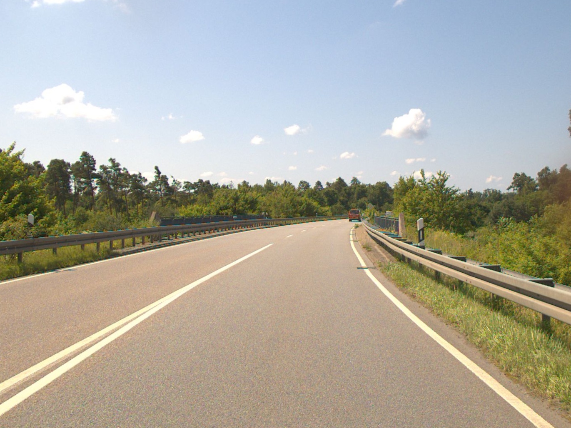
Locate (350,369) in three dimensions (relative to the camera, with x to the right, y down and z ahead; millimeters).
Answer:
(632, 1432, 6478)

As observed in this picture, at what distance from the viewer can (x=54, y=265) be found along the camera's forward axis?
1736 centimetres

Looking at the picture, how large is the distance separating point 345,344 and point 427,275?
6809 mm

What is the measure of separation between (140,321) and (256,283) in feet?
16.9

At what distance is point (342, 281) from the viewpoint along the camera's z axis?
1474cm

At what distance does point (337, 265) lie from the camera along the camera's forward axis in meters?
19.2

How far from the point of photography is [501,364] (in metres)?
6.68

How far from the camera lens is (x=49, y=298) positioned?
11687 mm

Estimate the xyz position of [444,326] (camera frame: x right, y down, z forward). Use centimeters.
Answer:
(215, 145, 905)

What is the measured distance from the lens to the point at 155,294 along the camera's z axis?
484 inches

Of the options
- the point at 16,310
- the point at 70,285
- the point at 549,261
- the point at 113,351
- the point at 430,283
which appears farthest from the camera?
the point at 549,261

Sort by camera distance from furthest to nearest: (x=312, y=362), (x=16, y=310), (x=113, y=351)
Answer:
1. (x=16, y=310)
2. (x=113, y=351)
3. (x=312, y=362)

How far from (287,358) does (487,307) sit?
3905mm

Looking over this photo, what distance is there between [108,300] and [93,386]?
229 inches

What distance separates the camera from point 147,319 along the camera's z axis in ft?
31.3

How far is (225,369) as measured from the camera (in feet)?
21.7

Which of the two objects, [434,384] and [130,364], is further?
[130,364]

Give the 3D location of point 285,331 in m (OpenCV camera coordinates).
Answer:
(0.00, 1.44, 8.64)

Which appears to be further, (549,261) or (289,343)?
(549,261)

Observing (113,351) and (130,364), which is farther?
(113,351)

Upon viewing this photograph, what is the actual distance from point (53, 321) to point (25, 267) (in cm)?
721

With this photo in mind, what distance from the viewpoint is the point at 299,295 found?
1226 centimetres

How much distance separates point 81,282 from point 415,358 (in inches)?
362
